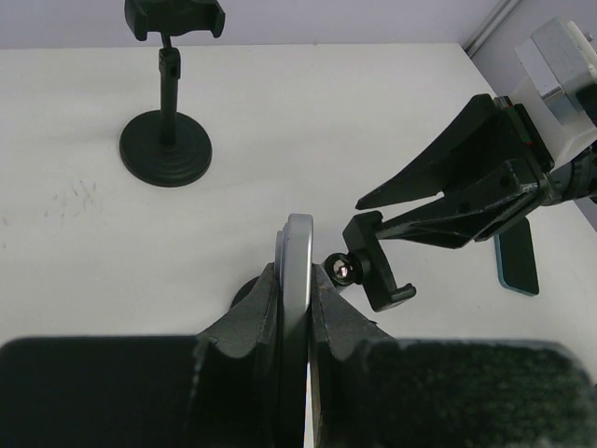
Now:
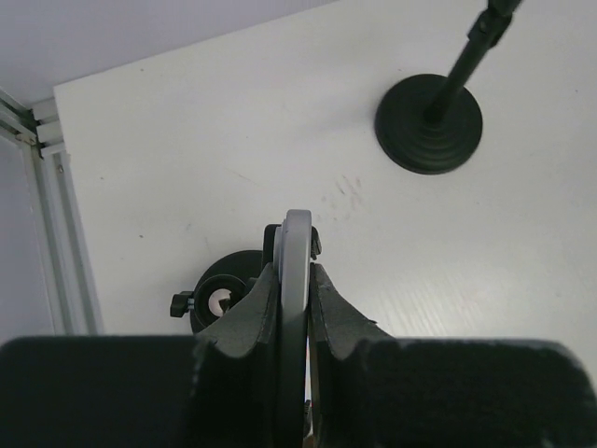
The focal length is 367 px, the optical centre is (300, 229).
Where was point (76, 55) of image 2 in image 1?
out of view
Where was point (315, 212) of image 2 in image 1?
[43, 208]
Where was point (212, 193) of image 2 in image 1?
out of view
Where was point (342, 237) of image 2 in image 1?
[67, 231]
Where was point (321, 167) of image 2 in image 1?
[59, 171]
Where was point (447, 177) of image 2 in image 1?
[178, 190]
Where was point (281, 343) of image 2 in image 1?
on the gripper
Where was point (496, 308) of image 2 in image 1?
[205, 295]
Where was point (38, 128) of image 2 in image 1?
out of view
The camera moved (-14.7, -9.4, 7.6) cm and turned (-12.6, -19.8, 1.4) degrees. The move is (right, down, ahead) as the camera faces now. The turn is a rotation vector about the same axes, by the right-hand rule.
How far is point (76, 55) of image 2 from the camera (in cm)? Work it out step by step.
Match in image 1: out of view, so can't triangulate
Estimated depth ≈ 38.7 cm
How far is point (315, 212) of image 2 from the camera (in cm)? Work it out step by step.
Match in image 1: (43, 208)
Lens distortion: small
With the camera's turn undone = (43, 208) rotated by (12.6, 19.8, -1.4) degrees = (194, 138)
Shift in x = 194 − 315 = -121 px
Pixels from centre = 194 − 300 = -106 px
Depth = (focal length × move right − pixels from centre × move ahead) ÷ shift = (367 × (-14.7) − (-106) × 7.6) ÷ (-121) = (-5394.9 − (-805.6)) ÷ (-121) = -4589.3 ÷ (-121) = 37.9 cm
